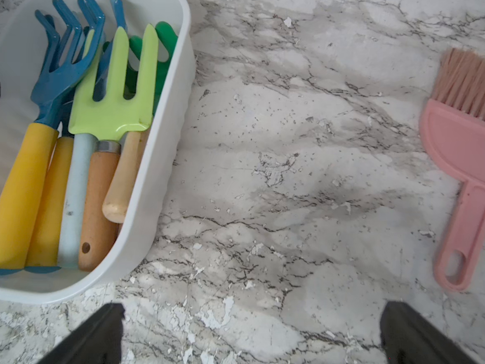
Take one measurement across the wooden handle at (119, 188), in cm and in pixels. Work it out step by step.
Physical span ≈ 6.1 cm
Edge pixels: (111, 220), (136, 131)
Apparent span = sqrt((136 - 111)^2 + (220 - 131)^2) = 92 px
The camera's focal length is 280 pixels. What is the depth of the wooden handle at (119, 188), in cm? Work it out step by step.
Distance = focal length * physical span / apparent span = 280 * 6.1 / 92 = 18.6 cm
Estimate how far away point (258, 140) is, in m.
0.252
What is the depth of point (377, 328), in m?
0.193
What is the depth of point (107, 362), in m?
0.088
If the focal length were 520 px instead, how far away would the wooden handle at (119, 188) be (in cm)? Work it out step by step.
Distance = focal length * physical span / apparent span = 520 * 6.1 / 92 = 34.5 cm
